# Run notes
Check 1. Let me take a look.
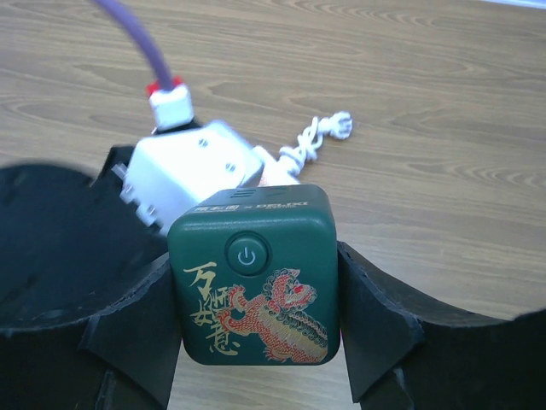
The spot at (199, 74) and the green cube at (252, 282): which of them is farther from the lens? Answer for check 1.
spot at (199, 74)

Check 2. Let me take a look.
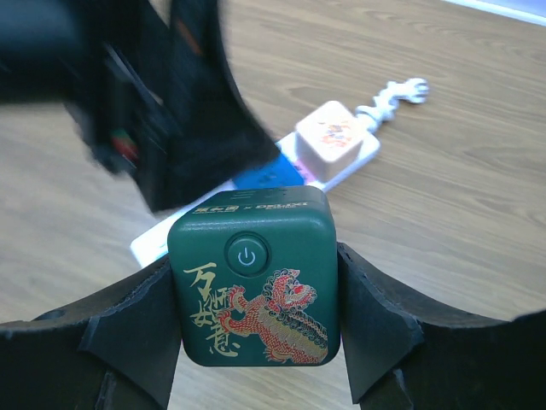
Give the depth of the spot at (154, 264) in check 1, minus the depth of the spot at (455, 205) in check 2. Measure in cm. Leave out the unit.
-28.2

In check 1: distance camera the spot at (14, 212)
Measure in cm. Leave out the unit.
9.4

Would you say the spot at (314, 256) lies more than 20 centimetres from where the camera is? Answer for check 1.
Nope

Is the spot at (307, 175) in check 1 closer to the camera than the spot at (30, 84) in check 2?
Nope

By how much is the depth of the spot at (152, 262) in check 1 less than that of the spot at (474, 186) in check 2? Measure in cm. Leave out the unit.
28.6

